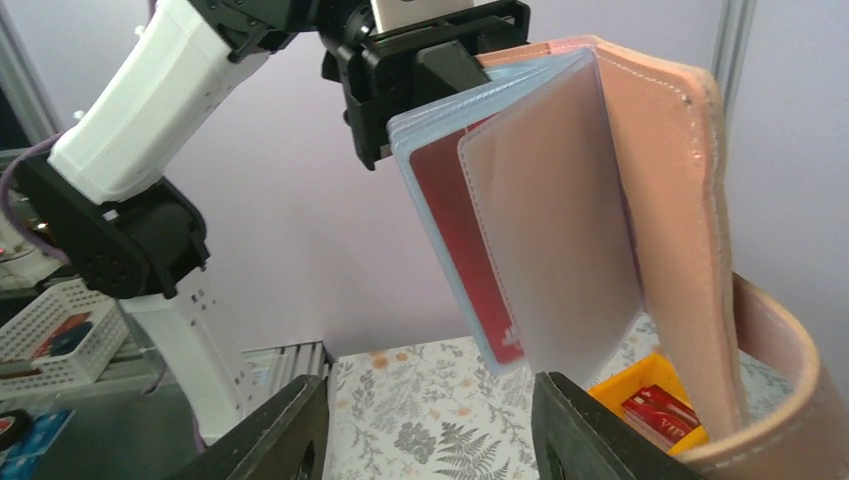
(1) What lateral offset do the fingertips have to make up to be aligned with the wallet seen at (561, 162) in meters? Just the number. Count left as positive.
Solution: -0.037
(2) Is the gripper going to be short of the wallet seen at (561, 162) even after moving 0.1 meters in the direction it points? Write 1 for yes and 0 for no.
Solution: 0
(3) Per the end effector's camera, does it need to go up or down to point at the wallet seen at (561, 162)?
Solution: up
